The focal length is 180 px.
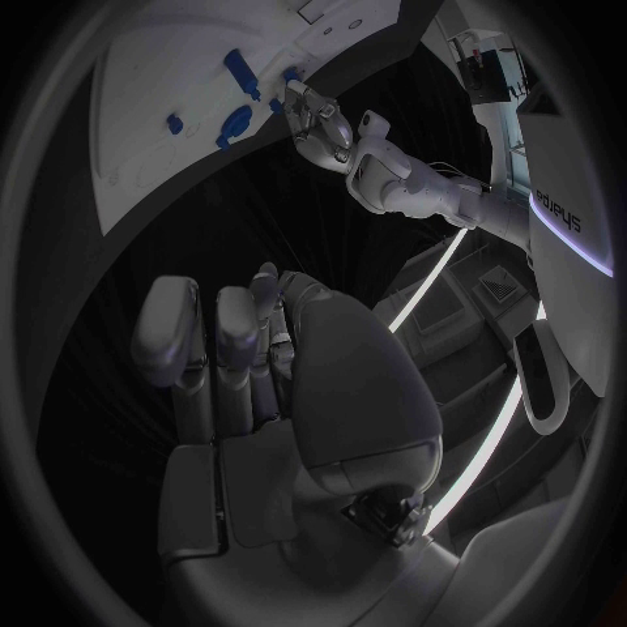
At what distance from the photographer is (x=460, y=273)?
2.077 metres

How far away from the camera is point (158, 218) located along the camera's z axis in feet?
0.918

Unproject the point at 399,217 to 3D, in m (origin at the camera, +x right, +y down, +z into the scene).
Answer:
(0.586, -0.497, 0.997)

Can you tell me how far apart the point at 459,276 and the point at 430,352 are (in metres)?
1.112

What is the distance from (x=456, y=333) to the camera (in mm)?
1741

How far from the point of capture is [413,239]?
1142 mm

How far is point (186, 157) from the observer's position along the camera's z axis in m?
0.191

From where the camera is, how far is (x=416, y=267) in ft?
8.068

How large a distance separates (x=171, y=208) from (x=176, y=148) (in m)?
0.199

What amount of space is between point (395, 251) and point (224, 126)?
1.243 meters

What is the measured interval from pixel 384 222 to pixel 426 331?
1585 millimetres

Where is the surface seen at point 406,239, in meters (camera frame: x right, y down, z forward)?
(0.715, -0.428, 1.130)

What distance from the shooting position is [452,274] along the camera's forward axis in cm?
211.2

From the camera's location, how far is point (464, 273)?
204.3 centimetres

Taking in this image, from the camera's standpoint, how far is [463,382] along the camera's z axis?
161.7 centimetres

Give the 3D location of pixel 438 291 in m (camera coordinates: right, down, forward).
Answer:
(1.826, -0.237, 2.094)
